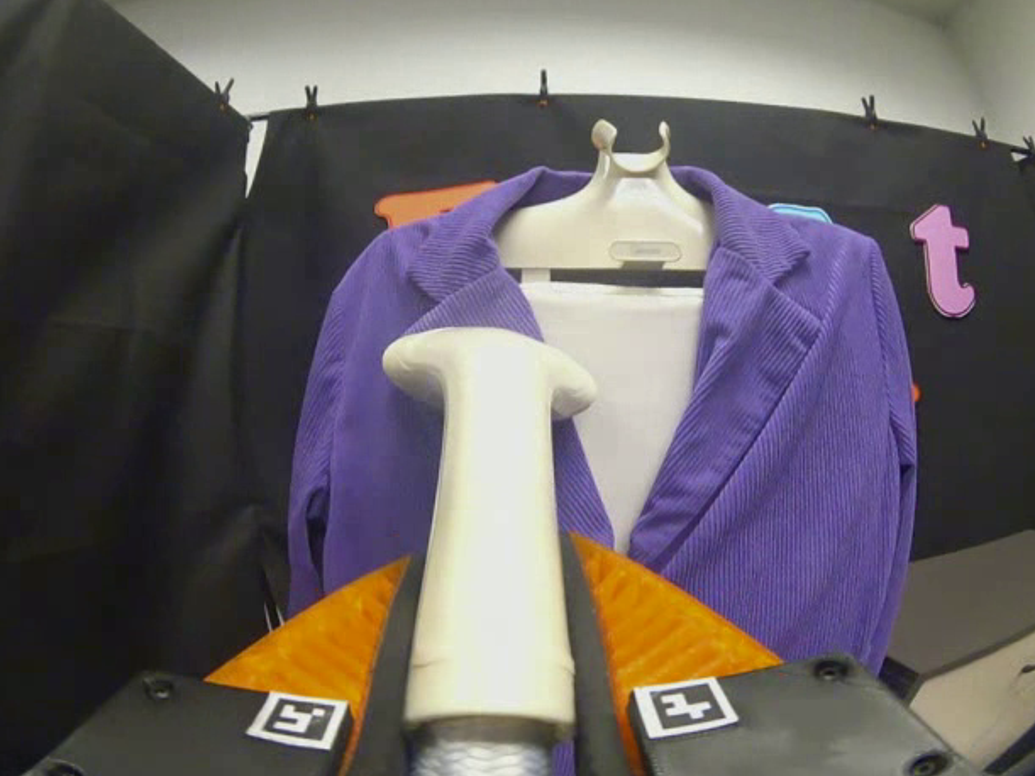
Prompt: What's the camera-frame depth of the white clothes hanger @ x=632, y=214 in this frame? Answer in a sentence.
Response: The estimated depth of the white clothes hanger @ x=632, y=214 from the camera is 389mm.

